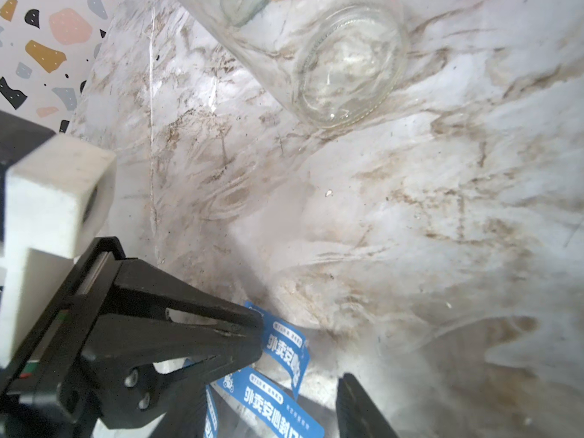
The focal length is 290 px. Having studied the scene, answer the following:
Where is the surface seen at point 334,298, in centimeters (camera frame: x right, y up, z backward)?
(2.1, -3.8, -14.8)

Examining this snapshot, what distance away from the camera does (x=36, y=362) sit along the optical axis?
106 millimetres

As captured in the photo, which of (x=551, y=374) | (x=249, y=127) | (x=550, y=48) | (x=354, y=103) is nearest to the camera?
(x=551, y=374)

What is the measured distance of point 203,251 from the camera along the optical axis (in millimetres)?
210

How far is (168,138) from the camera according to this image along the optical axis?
10.73 inches

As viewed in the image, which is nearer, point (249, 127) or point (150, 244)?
point (249, 127)

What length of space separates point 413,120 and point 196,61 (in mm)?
220

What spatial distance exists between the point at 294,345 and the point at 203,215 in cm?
11.7

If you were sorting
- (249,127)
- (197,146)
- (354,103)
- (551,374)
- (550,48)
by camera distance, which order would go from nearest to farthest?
(551,374), (550,48), (354,103), (249,127), (197,146)

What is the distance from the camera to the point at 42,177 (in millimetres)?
80

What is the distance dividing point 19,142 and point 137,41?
368 millimetres

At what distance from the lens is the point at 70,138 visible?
9.8 centimetres

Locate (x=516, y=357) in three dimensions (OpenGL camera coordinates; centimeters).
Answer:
(8.0, -4.6, -10.7)

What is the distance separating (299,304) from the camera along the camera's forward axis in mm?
157

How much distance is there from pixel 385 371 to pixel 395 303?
28mm

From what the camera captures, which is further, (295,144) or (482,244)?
(295,144)

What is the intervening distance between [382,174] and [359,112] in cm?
3.7

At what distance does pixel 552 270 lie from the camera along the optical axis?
10.8 cm

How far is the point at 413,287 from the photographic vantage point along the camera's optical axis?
13.0 centimetres

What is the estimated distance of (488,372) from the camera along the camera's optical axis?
4.34 inches

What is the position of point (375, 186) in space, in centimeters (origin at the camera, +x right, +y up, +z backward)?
(4.2, 1.5, -15.0)

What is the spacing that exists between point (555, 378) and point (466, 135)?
0.090 meters

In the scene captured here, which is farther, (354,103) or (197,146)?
(197,146)
